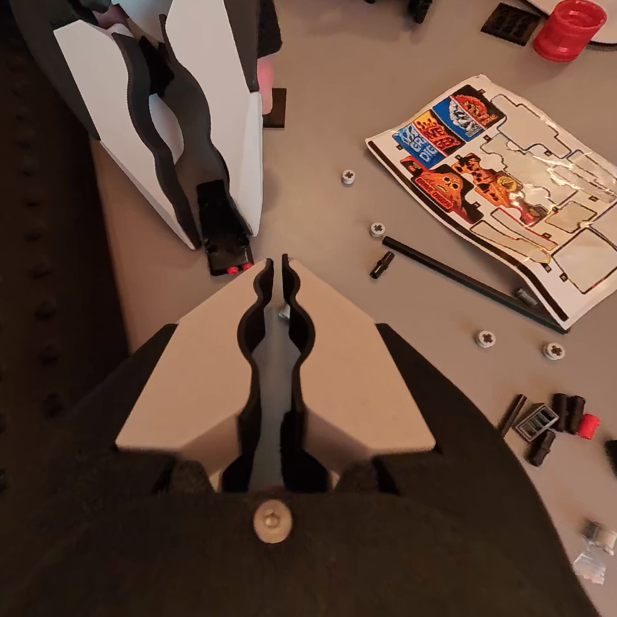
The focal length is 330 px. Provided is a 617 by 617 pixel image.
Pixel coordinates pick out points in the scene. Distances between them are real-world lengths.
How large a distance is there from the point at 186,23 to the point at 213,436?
14.5cm

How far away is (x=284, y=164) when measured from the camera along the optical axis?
19.7cm

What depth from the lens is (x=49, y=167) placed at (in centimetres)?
16.5

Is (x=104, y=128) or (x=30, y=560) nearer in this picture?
(x=30, y=560)

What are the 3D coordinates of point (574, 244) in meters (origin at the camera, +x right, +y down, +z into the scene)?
(0.134, -0.034, 0.182)

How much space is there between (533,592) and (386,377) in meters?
0.04

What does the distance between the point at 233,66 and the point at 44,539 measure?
151mm

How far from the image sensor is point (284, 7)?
0.795 feet

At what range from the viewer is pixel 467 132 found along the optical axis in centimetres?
20.9

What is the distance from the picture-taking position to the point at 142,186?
5.80 inches

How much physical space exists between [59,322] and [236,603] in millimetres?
145

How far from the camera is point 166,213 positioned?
15.5cm

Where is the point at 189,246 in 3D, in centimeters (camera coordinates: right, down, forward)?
(-6.4, -3.4, 16.9)

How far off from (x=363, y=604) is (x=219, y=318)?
69 mm

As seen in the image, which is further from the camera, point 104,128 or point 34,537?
point 104,128

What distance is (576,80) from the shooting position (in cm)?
22.8

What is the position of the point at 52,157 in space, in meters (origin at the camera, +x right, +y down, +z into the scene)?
(-0.144, -0.085, 0.168)

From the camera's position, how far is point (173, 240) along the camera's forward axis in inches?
6.94

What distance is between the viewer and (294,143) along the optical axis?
20.2 centimetres

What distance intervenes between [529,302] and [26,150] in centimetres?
27.9
